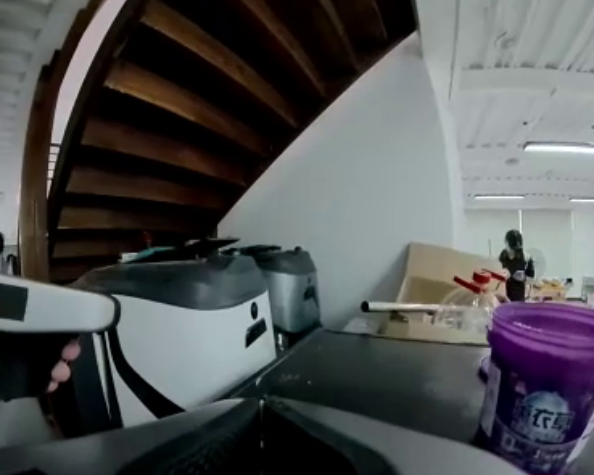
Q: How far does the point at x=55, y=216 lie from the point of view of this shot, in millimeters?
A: 934 millimeters
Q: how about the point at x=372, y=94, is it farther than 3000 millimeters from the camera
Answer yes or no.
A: No
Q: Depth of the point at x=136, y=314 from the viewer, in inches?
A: 18.5 inches
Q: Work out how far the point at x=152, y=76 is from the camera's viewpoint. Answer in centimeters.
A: 89.7 centimeters
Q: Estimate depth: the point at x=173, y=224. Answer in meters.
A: 1.720 meters
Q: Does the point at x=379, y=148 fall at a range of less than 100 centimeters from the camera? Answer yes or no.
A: No
